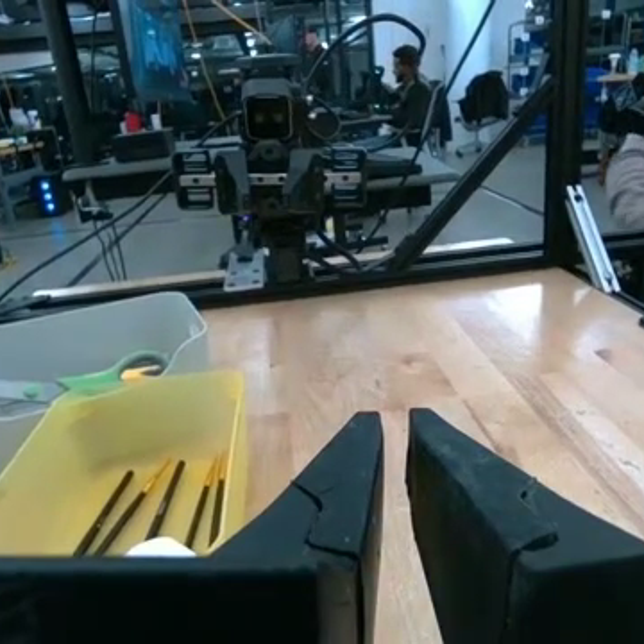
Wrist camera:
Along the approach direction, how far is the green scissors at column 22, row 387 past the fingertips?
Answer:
approximately 0.270 meters
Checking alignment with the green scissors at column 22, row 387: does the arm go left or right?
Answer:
left
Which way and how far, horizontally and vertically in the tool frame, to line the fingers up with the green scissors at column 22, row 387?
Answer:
left by 0.232 meters and down by 0.122 meters
